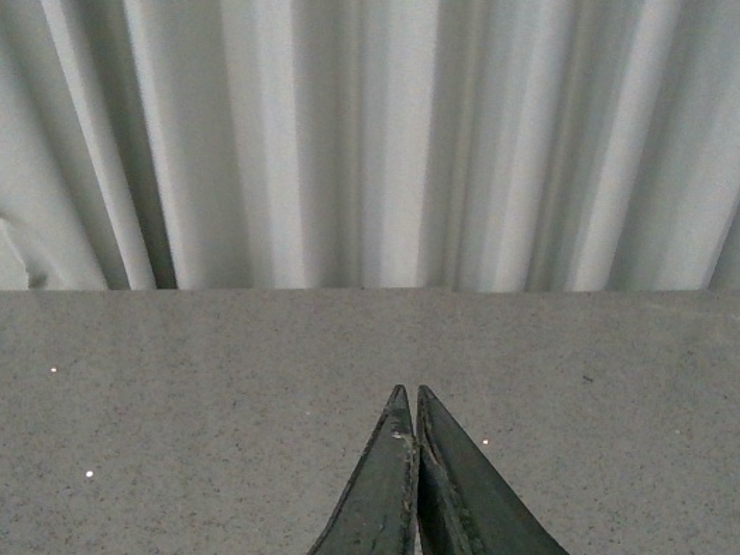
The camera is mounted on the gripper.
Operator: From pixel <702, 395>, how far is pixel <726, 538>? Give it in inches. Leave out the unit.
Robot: 6.1
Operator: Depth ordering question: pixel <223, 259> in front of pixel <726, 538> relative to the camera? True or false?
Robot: false
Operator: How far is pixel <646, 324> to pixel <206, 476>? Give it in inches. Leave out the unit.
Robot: 18.5
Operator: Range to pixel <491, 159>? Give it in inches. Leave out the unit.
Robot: 24.5
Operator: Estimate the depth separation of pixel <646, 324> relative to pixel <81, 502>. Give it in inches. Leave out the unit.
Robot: 8.1
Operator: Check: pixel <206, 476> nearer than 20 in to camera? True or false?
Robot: true
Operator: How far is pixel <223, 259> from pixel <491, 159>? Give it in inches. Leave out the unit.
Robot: 13.2
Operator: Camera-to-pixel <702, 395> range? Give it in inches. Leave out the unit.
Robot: 20.3
